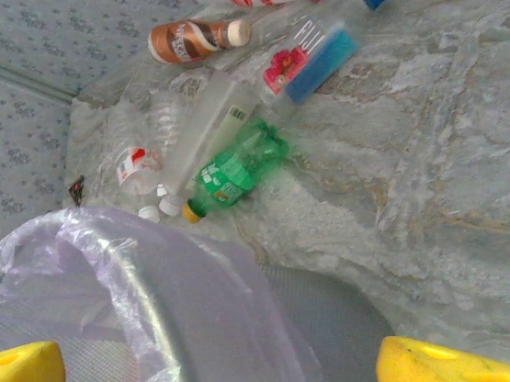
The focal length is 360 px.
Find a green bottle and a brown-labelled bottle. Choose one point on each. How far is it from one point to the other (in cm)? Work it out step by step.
Green bottle: pixel (257, 151), depth: about 40.6 cm
Brown-labelled bottle: pixel (186, 40), depth: about 51.8 cm
Difference in the image plane: about 20.4 cm
Depth difference = 51.8 - 40.6 = 11.2 cm
Straight-line distance = sqrt(difference in the image plane^2 + depth difference^2) = sqrt(20.4^2 + 11.2^2) = 23.3 cm
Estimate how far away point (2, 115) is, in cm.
80.6
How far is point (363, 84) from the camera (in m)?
0.38
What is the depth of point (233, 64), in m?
0.52
